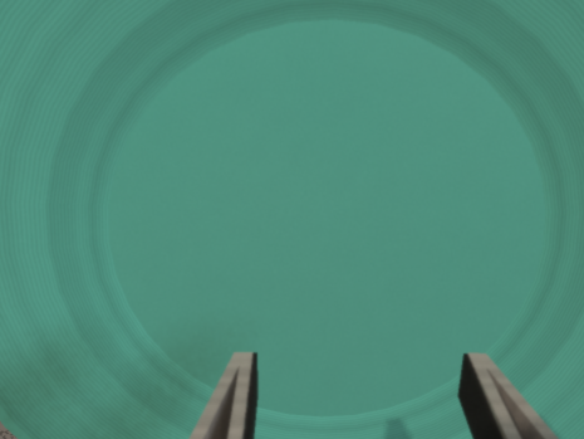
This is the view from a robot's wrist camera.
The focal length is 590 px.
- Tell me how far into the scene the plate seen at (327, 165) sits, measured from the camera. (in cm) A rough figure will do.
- 15 cm.
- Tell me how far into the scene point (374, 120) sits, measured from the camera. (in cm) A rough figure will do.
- 15 cm.
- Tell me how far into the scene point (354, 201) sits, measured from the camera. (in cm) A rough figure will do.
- 16 cm.
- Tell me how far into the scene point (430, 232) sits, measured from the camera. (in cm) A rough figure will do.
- 16 cm.
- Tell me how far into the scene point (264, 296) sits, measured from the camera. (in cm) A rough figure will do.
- 17 cm.
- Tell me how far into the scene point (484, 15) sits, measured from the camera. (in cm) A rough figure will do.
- 13 cm.
